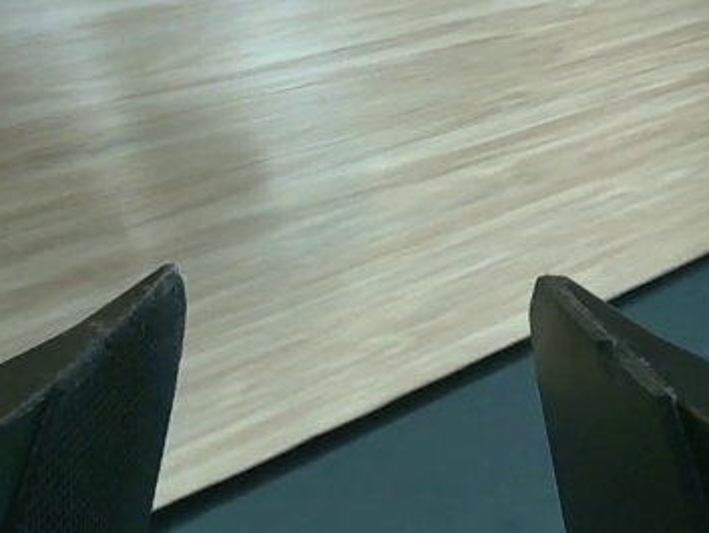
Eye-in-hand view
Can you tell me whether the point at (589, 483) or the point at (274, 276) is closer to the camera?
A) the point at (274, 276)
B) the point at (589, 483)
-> B
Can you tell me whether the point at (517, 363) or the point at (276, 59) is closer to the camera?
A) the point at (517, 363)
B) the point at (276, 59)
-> B
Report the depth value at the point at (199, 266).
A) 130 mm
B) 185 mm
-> B
